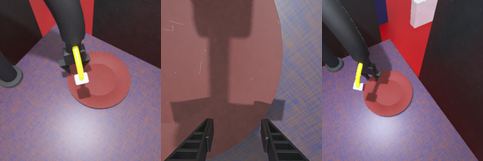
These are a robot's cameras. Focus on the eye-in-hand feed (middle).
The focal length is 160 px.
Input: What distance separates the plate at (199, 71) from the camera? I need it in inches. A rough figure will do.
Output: 6 in
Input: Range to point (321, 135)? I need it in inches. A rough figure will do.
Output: 7 in
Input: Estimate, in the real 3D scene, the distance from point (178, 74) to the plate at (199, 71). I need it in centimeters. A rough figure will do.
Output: 2 cm
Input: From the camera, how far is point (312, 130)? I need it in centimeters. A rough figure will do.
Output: 19 cm
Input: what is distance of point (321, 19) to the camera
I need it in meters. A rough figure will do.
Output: 0.13 m
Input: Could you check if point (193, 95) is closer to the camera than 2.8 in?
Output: no
